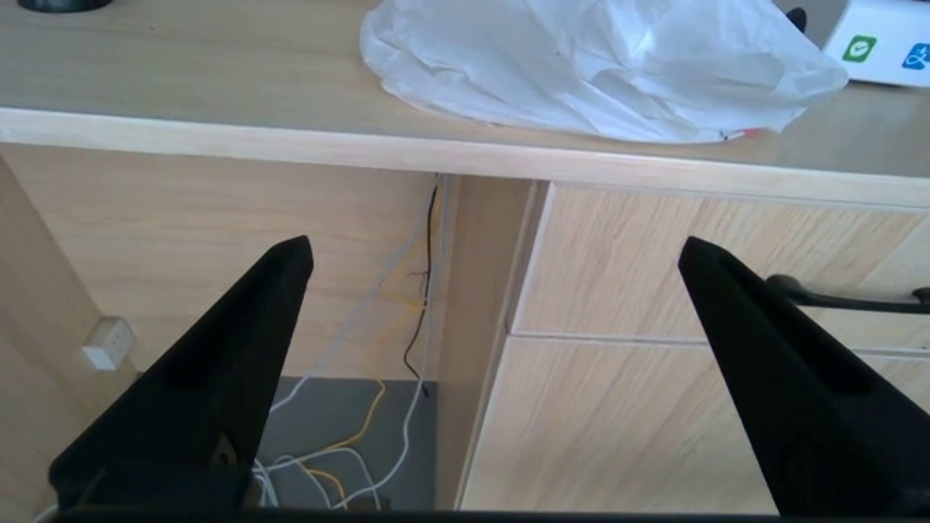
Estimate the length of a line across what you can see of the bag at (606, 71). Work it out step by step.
Physical size ≈ 24.9 cm
Opposite edges: (372, 71), (843, 71)
Apparent size = 843 − 372 = 471 px
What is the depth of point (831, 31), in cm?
34.7
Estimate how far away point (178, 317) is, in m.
1.014
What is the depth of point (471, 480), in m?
0.516
